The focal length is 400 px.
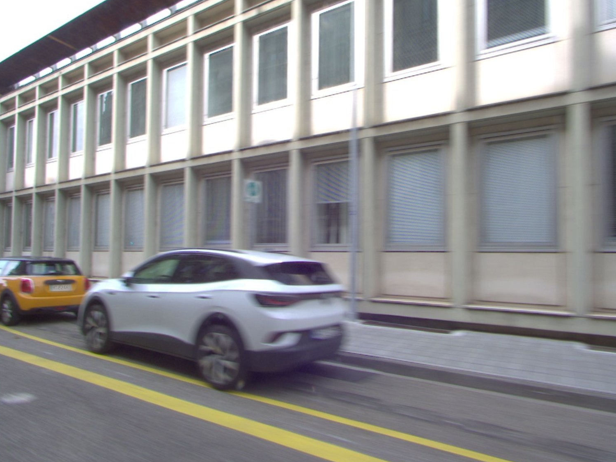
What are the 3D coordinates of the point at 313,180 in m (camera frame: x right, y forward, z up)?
(0.14, 10.16, 1.21)

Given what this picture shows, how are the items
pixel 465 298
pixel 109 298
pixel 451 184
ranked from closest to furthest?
pixel 109 298
pixel 465 298
pixel 451 184

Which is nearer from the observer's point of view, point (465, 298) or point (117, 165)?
point (465, 298)

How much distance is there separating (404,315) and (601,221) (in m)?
3.78

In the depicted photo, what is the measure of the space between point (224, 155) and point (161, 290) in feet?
21.9

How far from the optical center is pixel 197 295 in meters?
4.95

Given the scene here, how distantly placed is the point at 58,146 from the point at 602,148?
1961 centimetres

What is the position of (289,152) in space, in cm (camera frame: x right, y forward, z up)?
(-48, 1034, 192)

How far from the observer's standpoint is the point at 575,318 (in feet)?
22.5

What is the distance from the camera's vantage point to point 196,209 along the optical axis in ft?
40.3

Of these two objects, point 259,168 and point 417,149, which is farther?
point 259,168

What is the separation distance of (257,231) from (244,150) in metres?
2.16

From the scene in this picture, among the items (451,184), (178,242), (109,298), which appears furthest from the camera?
(178,242)

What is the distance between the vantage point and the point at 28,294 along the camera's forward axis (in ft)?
27.5

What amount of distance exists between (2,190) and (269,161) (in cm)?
1638

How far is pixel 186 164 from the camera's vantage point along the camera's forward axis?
12245 millimetres

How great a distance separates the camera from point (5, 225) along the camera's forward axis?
19587 mm

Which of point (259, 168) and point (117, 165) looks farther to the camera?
point (117, 165)

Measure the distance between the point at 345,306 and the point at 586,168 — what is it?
487 cm

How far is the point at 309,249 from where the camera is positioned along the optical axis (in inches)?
399

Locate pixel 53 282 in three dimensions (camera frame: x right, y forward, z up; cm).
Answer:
(-561, 877, -110)

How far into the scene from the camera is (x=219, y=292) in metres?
4.74

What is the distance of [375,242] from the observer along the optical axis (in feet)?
29.8
